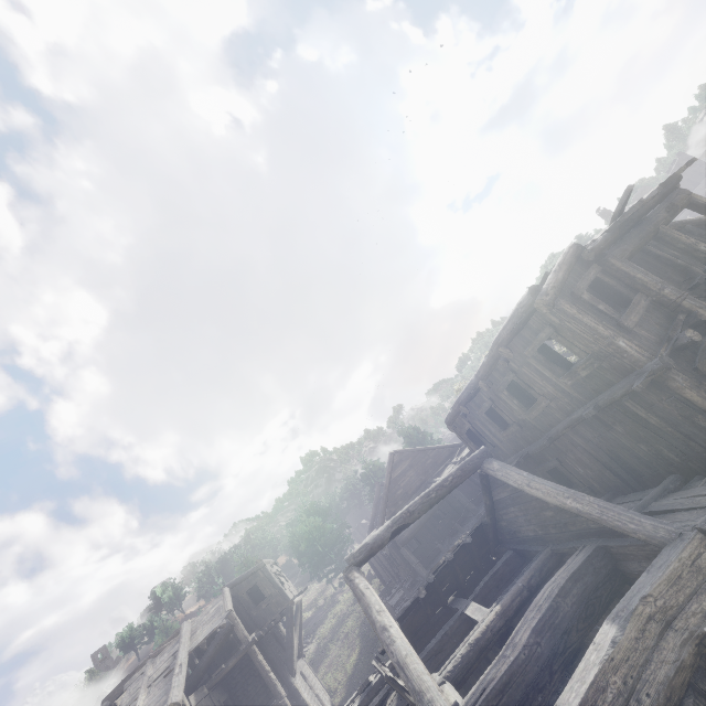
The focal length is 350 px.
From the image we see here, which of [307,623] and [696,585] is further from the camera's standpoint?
[307,623]

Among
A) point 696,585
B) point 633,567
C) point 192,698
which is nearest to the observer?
point 696,585

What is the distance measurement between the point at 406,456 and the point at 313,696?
14.2 m

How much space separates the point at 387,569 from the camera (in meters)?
26.6

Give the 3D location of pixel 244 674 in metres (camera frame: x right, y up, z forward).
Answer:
(-5.69, -16.85, 18.50)

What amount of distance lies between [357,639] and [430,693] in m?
25.8

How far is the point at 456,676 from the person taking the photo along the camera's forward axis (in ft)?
26.0

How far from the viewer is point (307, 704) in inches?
706

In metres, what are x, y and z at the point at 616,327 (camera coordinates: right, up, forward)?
(6.05, 0.60, 8.12)

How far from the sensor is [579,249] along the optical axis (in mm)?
9344

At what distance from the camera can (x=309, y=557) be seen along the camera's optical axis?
37094 mm

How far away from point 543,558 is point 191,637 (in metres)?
18.7

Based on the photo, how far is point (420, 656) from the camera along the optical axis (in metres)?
9.84

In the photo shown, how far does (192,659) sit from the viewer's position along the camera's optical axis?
73.1 feet

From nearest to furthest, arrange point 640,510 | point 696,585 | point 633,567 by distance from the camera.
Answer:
point 696,585 < point 633,567 < point 640,510

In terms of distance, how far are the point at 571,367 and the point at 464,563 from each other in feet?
25.6

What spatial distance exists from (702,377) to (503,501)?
566 cm

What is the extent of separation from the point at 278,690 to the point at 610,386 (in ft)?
64.4

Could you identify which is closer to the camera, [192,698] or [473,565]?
[473,565]

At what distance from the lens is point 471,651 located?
26.7 feet

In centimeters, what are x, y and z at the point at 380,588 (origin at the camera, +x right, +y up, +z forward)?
(256, -2227, 3338)

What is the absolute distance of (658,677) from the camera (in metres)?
4.54

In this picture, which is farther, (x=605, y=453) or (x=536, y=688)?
(x=605, y=453)
